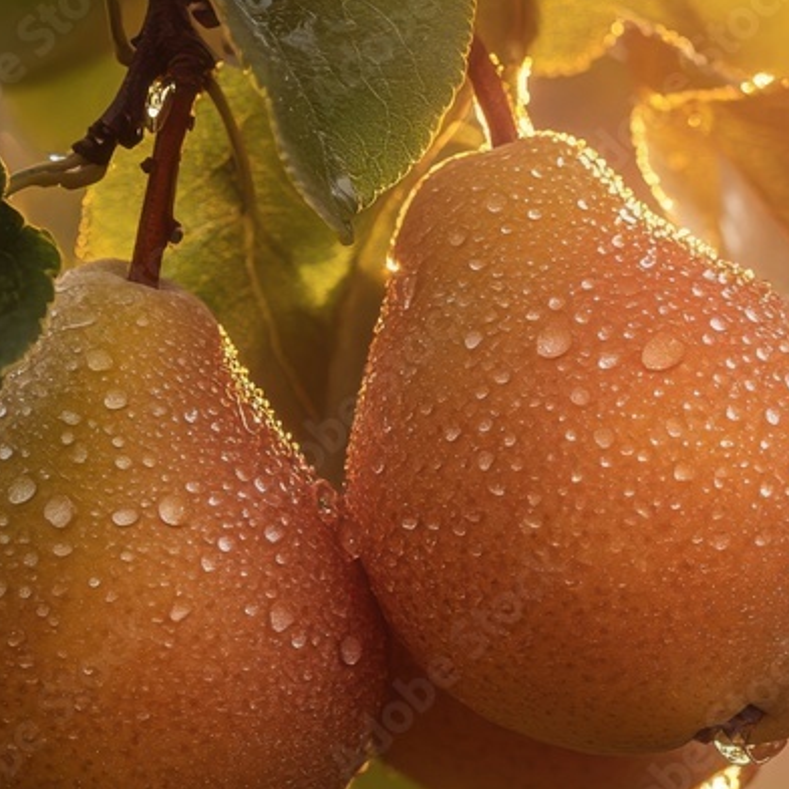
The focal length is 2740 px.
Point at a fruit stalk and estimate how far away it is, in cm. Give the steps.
Location: (166, 174)
Endpoints: (141, 282), (190, 61)
Size in pixels = √((190 - 141)² + (282 - 61)²) = 226 px
Real size ≈ 3.2 cm
Distance from the camera = focal length · real size / size in pixels = 2740 · 3.2 / 226 = 38.8 cm
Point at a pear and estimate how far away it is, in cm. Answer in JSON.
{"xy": [111, 618], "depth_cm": 34.5}
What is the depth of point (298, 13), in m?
0.331
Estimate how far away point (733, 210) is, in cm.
44.8
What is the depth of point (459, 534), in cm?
35.6
